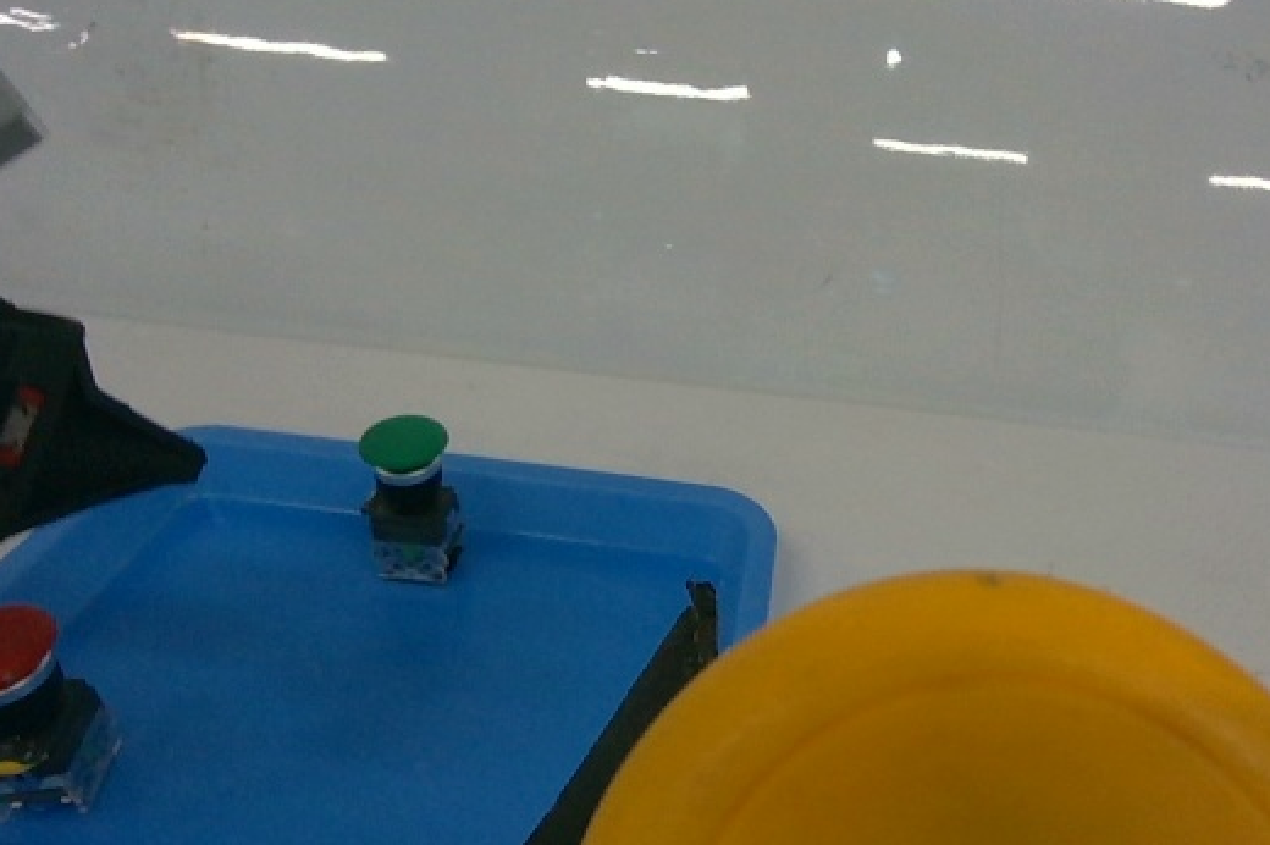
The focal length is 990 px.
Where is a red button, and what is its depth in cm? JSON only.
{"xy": [13, 638], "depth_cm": 32.9}
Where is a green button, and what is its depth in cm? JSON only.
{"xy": [404, 443], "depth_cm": 43.4}
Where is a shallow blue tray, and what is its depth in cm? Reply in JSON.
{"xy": [350, 738], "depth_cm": 39.3}
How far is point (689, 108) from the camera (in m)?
0.62
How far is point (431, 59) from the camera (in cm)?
61.7
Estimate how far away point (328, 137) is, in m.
0.64
